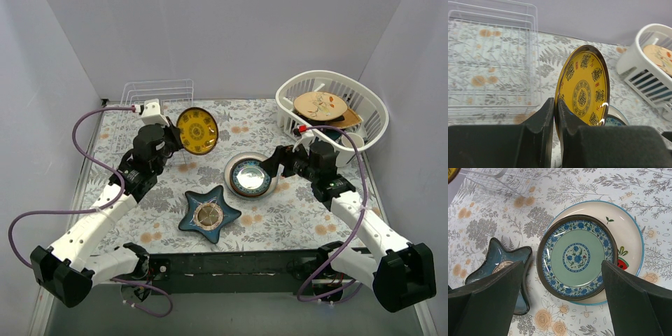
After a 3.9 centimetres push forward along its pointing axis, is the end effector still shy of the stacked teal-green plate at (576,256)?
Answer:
Yes
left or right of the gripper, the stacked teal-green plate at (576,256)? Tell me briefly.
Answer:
For the stacked teal-green plate at (576,256), it's right.
